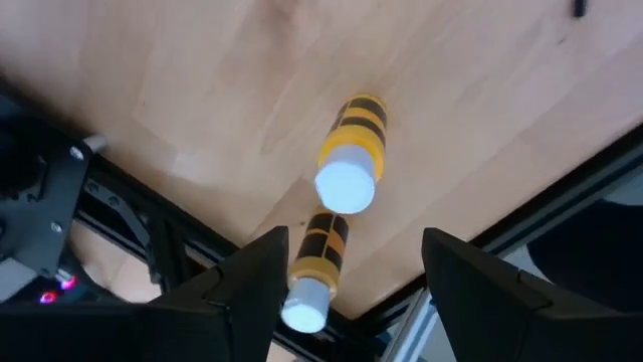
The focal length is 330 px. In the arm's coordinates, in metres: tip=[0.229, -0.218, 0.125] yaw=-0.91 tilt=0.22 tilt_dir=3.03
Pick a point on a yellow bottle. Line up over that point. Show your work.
Yellow bottle: at (352, 155)
Where the gripper would land: (361, 184)
Offset right in the picture ≈ -0.005 m
Offset up in the picture ≈ 0.010 m
Picture right, in the arm's axes = (cos(yaw), sin(yaw)) = (cos(-0.91), sin(-0.91)) = (0.614, -0.790)
Picture up, in the arm's axes = (-sin(yaw), cos(yaw)) = (0.790, 0.614)
Move = offset right · picture right + offset up · picture up = -0.005 · (0.614, -0.790) + 0.010 · (0.790, 0.614) = (0.005, 0.010) m
Target = tip + move = (0.229, -0.218) + (0.005, 0.010) = (0.234, -0.208) m
Distance to move = √(0.005² + 0.010²) = 0.011 m
Already lined up (within 0.02 m)? 0.011 < 0.02, so yes
